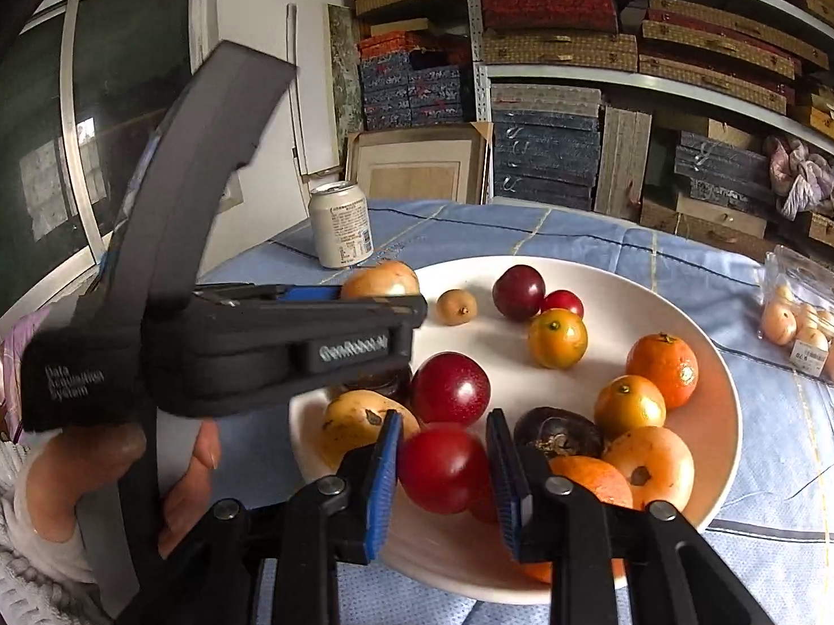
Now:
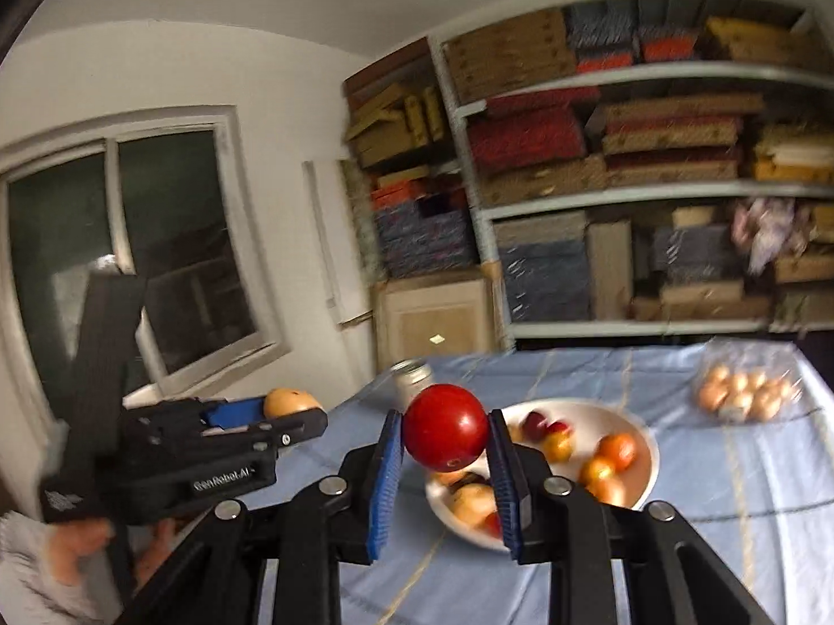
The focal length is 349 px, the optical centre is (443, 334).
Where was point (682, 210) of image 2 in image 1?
[716, 123]
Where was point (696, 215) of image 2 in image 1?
[731, 135]
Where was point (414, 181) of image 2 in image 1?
[411, 32]
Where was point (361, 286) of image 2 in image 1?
[332, 138]
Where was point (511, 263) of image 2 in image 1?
[509, 127]
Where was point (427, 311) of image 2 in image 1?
[403, 168]
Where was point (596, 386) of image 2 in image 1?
[611, 261]
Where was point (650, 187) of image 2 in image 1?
[687, 85]
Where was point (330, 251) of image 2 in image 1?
[302, 97]
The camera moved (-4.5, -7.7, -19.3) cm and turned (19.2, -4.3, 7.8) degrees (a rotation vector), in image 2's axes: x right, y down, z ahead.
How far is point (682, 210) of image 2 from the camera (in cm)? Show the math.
In image 1: (716, 123)
Lens distortion: too large to triangulate
Estimated depth ≈ 104.3 cm
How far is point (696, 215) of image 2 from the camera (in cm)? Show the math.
In image 1: (731, 135)
Lens distortion: too large to triangulate
Estimated depth ≈ 103.6 cm
